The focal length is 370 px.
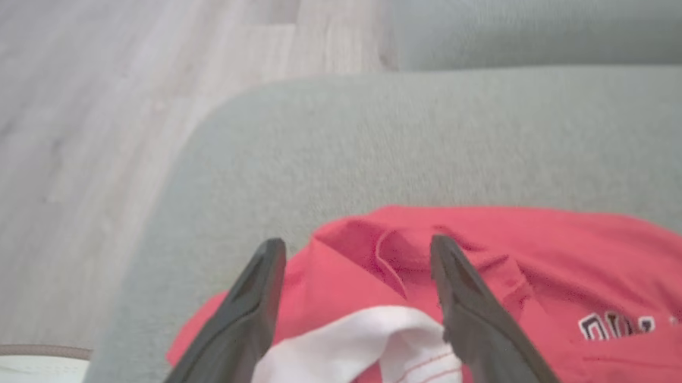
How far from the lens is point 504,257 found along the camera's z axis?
15.6 cm

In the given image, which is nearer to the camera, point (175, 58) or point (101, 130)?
point (101, 130)

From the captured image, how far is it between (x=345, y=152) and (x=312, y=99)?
0.265ft

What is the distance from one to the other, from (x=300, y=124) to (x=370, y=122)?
5.7 centimetres

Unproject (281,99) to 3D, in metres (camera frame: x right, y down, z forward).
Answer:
(-0.052, -0.080, 0.334)

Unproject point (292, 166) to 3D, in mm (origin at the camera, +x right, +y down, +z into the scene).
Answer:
(-35, -18, 271)

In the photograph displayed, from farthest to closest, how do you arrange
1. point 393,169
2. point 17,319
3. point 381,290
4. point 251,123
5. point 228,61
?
point 228,61, point 17,319, point 251,123, point 393,169, point 381,290

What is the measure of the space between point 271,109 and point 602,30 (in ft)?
1.268

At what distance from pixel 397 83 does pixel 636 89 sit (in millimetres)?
195

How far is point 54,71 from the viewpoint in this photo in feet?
3.624

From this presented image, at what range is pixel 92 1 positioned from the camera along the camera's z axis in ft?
4.580

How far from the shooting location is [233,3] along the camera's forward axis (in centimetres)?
127.1

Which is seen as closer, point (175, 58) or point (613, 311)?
point (613, 311)

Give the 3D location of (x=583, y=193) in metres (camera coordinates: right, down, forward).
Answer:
(0.148, 0.001, 0.219)

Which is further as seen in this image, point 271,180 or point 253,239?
point 271,180

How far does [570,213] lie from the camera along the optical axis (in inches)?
7.13

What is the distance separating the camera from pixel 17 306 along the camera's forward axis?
63.0 centimetres

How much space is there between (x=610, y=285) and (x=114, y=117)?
41.69 inches

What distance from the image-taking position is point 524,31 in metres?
0.426

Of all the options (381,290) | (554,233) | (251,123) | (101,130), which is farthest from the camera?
(101,130)

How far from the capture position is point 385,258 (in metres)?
0.155

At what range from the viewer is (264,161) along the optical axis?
0.280 metres

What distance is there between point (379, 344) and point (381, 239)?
0.161 ft
